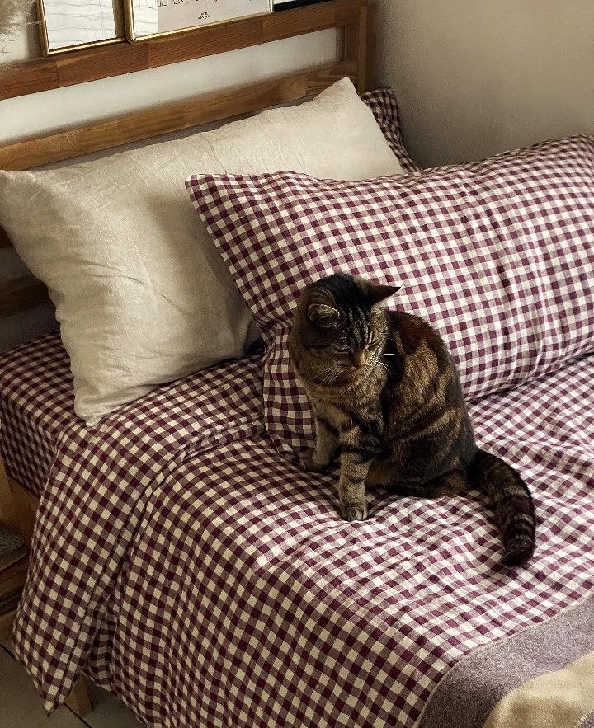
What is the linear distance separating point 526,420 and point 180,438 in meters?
0.63

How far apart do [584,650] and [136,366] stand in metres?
0.85

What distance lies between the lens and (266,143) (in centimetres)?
174

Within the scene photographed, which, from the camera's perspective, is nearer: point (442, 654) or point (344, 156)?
point (442, 654)

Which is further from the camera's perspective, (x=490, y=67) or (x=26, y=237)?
(x=490, y=67)

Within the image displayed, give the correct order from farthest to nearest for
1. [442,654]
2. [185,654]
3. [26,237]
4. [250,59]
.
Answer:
1. [250,59]
2. [26,237]
3. [185,654]
4. [442,654]

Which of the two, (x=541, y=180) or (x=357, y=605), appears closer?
(x=357, y=605)

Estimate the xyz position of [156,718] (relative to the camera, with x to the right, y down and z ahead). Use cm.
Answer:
(-23, 58, 142)

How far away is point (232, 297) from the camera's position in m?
1.64

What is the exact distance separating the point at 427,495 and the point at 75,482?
0.59 metres

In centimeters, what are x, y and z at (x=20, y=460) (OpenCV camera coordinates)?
(-54, 19, 171)

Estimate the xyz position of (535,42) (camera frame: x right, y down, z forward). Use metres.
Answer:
(0.55, -0.74, 2.01)

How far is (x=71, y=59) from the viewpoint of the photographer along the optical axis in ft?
5.46

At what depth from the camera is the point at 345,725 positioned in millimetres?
1117

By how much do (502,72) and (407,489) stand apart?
3.80 ft

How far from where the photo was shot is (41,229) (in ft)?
5.07

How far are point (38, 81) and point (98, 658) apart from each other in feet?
3.44

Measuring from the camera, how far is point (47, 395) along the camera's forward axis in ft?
5.33

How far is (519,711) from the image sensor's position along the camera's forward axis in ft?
3.31

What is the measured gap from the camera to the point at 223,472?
4.62 ft

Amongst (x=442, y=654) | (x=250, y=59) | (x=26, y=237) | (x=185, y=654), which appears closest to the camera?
(x=442, y=654)

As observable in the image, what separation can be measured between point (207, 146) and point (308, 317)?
1.76ft

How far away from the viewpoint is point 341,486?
54.2 inches
